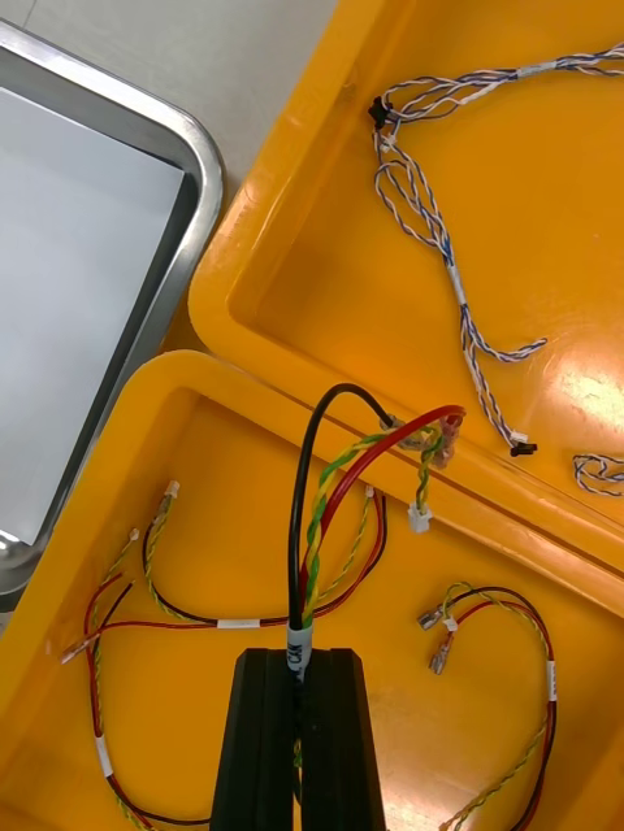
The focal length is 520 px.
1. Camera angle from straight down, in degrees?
6
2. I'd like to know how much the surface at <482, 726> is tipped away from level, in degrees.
0
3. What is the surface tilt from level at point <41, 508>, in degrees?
3
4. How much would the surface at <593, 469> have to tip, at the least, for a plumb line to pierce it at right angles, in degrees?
3
